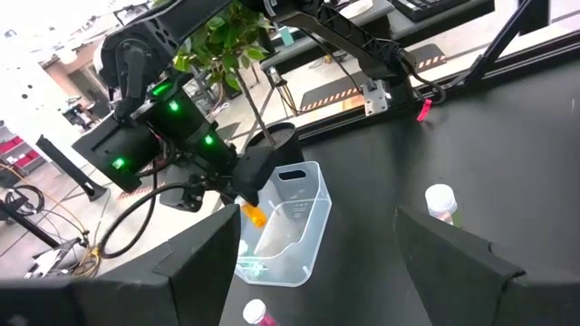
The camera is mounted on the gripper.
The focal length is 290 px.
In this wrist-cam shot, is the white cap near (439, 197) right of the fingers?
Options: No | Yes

Yes

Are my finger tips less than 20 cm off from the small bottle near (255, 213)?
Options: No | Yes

No

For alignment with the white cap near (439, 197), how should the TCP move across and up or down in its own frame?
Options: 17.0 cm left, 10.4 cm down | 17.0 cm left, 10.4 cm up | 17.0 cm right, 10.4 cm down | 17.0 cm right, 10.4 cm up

17.0 cm right, 10.4 cm down

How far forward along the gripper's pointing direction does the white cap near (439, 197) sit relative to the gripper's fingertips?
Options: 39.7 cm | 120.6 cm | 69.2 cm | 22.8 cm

22.8 cm

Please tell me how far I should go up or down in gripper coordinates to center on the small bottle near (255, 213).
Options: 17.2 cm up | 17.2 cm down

17.2 cm down

